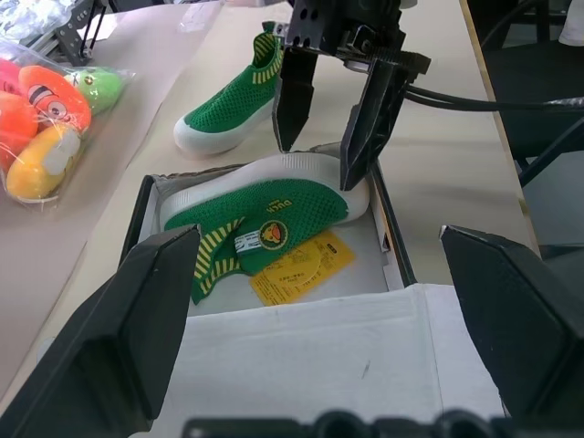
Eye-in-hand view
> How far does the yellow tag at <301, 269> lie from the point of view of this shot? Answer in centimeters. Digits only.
26.6
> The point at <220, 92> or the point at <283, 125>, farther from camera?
point at <220, 92>
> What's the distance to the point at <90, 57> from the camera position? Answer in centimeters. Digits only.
53.7
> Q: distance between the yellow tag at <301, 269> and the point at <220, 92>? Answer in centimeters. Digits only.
21.5
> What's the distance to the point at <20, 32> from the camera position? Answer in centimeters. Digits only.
43.9
